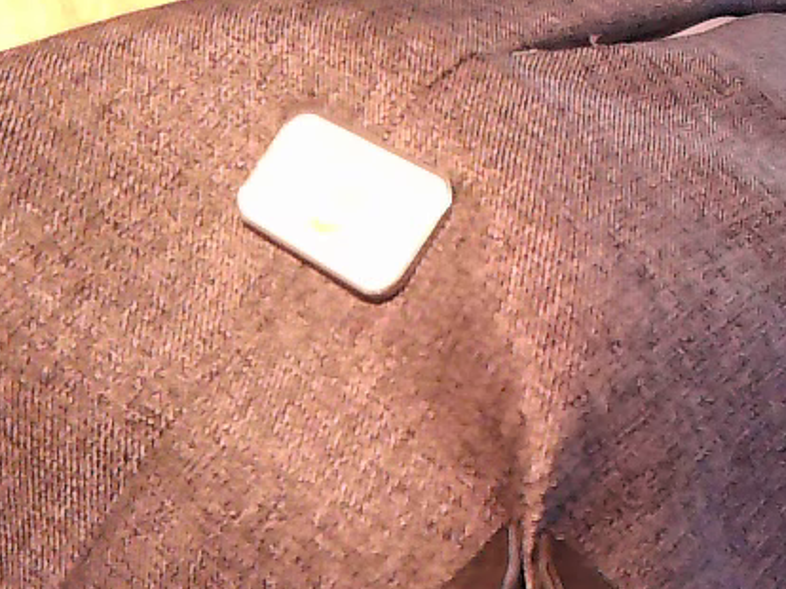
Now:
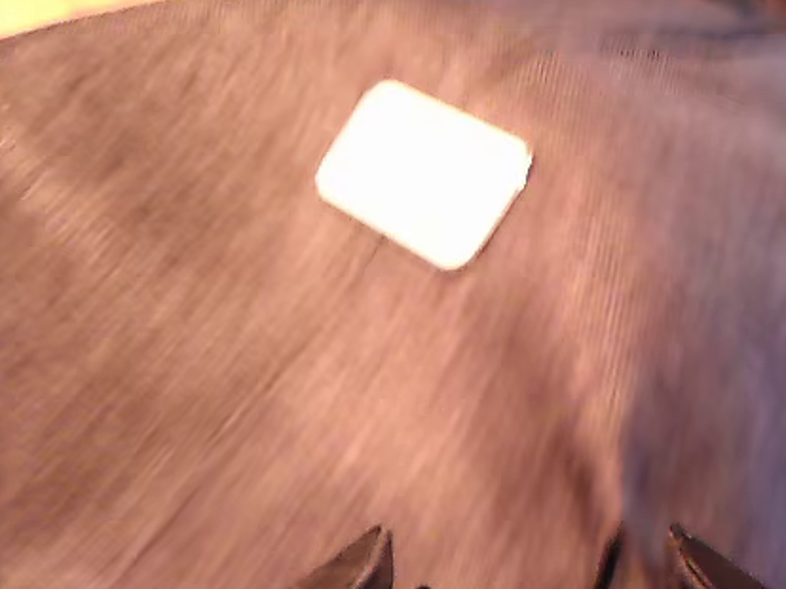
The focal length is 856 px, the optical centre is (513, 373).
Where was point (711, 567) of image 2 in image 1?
on the gripper
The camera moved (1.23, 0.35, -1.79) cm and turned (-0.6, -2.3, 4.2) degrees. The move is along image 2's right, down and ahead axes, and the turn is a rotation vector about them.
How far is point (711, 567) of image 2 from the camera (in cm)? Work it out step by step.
Same point in image 1: it moves with the camera, so can't triangulate
Depth by eye: about 11.4 cm
